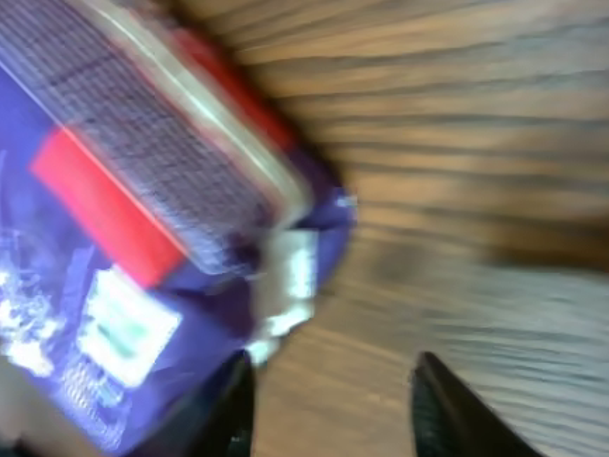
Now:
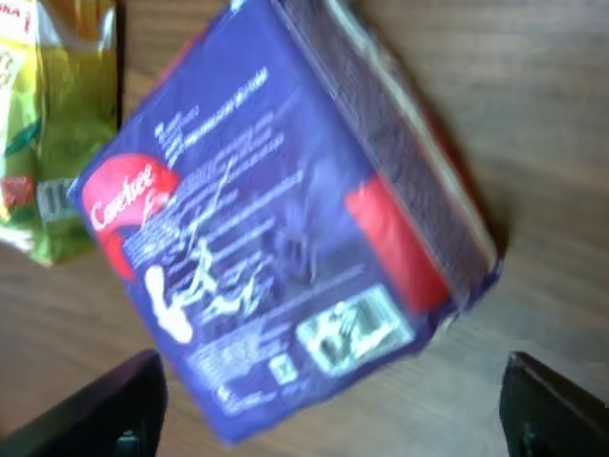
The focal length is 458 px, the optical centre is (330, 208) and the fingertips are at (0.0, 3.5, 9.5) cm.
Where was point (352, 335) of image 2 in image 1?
[113, 332]
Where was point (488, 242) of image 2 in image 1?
[289, 170]
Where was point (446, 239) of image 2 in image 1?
[187, 179]
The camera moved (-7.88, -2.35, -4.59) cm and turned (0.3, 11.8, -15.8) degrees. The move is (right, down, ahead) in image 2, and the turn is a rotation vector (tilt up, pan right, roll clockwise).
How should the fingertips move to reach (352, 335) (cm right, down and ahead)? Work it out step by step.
In image 1: (113, 332)
Lens distortion: small
With the camera's turn undone = (113, 332) rotated by (-0.3, -11.8, 15.8) degrees = (-48, 265)
Shift in x = -48 - 352 = -400 px
Pixels from centre = -48 - 330 = -378 px
Depth = (focal length · move right - pixels from centre · move ahead) / shift = (458 · (-7.88) - (-378) · (-4.59)) / (-400) = (-3609.04 - 1735.02) / (-400) = -5344.06 / (-400) = 13.4 cm
Right of the camera = (x - centre x) · depth / focal length = (352 - 330) · 13.4 / 458 = 0.6 cm
Down from the camera = (y - centre y) · depth / focal length = (335 - 208) · 13.4 / 458 = 3.7 cm
From the fingertips = (right, down, depth) - fingertips = (0.6, 3.7, 13.4) - (0.0, 3.5, 9.5) = (0.6, 0.2, 3.9) cm
Between the fingers? no
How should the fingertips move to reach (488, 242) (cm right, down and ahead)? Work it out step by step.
In image 1: (289, 170)
Lens distortion: small
With the camera's turn undone = (289, 170) rotated by (-0.3, -11.8, 15.8) degrees = (204, 148)
Shift in x = 204 - 488 = -284 px
Pixels from centre = 204 - 330 = -126 px
Depth = (focal length · move right - pixels from centre · move ahead) / shift = (458 · (-7.88) - (-126) · (-4.59)) / (-284) = (-3609.04 - 578.34) / (-284) = -4187.38 / (-284) = 14.7 cm
Right of the camera = (x - centre x) · depth / focal length = (488 - 330) · 14.7 / 458 = 5.1 cm
Down from the camera = (y - centre y) · depth / focal length = (242 - 208) · 14.7 / 458 = 1.1 cm
From the fingertips = (right, down, depth) - fingertips = (5.1, 1.1, 14.7) - (0.0, 3.5, 9.5) = (5.1, -2.4, 5.2) cm
Between the fingers? no
